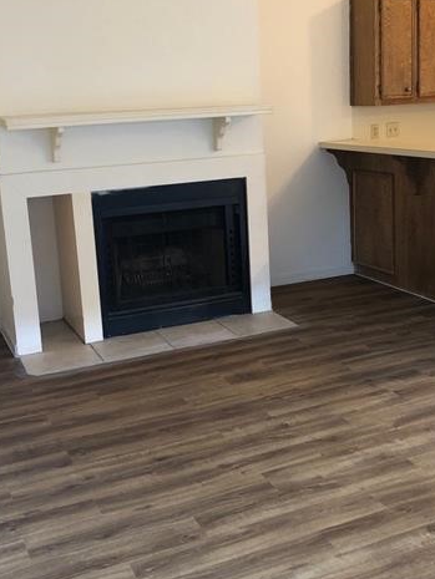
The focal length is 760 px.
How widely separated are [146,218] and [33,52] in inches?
44.4

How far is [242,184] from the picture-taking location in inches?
184

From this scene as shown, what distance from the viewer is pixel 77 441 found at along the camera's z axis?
327 centimetres

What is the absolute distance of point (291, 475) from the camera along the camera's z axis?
2.86 meters

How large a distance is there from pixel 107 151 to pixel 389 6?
2.24m

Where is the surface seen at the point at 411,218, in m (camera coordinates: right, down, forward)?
(1.29, -0.47, 4.93)

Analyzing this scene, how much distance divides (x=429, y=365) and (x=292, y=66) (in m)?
2.43

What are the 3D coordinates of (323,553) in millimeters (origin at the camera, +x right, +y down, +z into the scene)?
(330, 817, 2383)

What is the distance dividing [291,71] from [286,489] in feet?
10.8

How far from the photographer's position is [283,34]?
509cm

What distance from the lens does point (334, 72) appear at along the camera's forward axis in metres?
5.31

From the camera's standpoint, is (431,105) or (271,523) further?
(431,105)

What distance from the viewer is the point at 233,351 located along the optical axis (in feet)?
13.8

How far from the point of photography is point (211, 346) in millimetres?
4318

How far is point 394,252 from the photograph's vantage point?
17.0ft

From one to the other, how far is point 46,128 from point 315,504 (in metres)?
2.46

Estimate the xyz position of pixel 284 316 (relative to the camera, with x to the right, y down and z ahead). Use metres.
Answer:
(0.43, 0.17, 4.77)

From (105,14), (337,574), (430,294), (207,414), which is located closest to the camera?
(337,574)

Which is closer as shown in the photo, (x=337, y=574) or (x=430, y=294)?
(x=337, y=574)

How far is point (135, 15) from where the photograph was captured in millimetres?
4211

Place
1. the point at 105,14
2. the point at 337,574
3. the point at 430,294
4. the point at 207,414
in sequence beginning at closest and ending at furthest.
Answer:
the point at 337,574 → the point at 207,414 → the point at 105,14 → the point at 430,294

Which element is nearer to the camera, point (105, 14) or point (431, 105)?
point (105, 14)

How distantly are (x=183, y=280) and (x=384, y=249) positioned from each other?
59.5 inches
